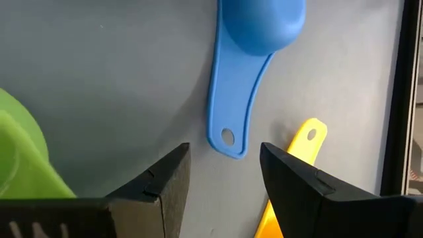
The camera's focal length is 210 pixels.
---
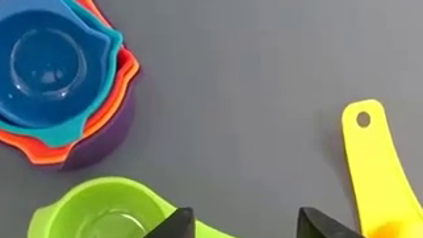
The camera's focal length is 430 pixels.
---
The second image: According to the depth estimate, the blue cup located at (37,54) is 20.9 centimetres from the camera.
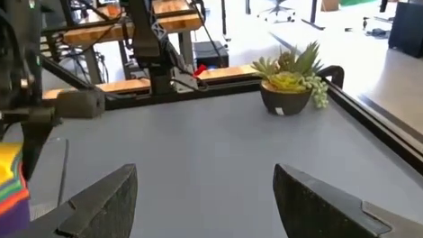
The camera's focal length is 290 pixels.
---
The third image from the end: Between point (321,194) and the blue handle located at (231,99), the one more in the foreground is point (321,194).
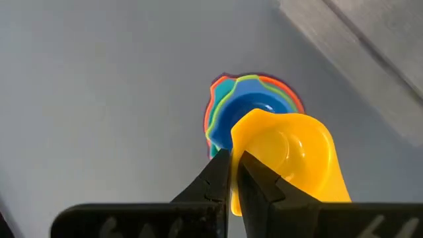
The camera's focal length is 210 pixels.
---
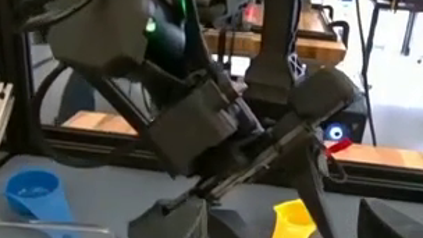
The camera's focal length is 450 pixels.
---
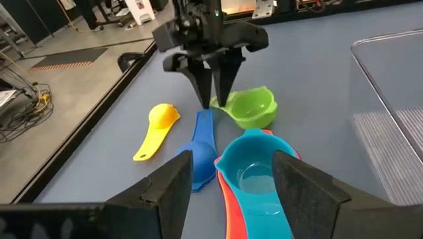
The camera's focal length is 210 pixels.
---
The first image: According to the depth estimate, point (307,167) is 7.8 centimetres from the camera.
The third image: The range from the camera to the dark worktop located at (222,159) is 49.4 centimetres.
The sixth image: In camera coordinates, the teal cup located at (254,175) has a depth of 24.0 centimetres.
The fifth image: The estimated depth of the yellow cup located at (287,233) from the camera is 49.1 centimetres.
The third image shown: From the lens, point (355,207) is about 7.5 centimetres away.
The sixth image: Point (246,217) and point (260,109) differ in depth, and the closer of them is point (246,217).
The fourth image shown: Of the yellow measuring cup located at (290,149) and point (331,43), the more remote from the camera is point (331,43).
